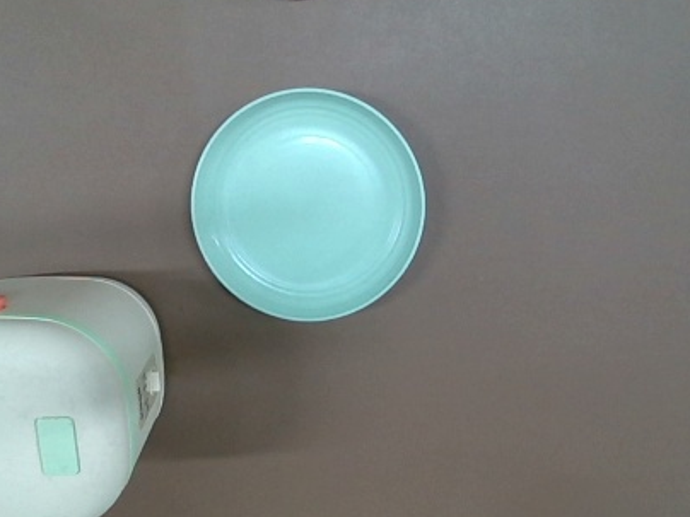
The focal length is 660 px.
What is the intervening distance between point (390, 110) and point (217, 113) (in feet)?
0.484

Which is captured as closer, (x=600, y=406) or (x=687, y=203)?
(x=687, y=203)

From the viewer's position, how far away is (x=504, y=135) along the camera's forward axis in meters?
0.582

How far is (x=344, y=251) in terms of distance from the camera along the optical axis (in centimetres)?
59.3

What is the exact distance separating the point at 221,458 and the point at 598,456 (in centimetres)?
37.8

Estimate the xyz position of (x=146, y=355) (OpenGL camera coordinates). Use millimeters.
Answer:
(-162, -80, -528)

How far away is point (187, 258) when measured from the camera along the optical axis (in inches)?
23.49

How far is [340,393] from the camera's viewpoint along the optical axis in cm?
63.0

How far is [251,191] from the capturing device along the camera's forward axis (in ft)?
1.893

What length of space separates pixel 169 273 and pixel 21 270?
0.137 m

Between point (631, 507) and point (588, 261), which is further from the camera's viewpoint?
point (631, 507)

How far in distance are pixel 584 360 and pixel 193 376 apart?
375mm

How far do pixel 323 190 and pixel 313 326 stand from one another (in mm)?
128

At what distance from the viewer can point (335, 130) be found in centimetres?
56.6

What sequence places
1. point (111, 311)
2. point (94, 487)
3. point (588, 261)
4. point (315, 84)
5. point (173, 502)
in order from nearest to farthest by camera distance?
1. point (94, 487)
2. point (111, 311)
3. point (315, 84)
4. point (588, 261)
5. point (173, 502)

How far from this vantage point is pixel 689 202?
1.966 feet

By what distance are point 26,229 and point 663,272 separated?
583 millimetres

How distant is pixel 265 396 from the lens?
0.628 meters

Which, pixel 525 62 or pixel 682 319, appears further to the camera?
pixel 682 319

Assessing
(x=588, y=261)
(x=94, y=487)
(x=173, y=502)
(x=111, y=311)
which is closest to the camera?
(x=94, y=487)

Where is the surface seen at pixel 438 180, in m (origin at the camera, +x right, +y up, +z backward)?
(0.081, 0.068, -0.588)

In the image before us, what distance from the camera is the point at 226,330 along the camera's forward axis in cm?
61.3

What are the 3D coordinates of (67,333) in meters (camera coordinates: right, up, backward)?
(-0.190, -0.052, -0.442)
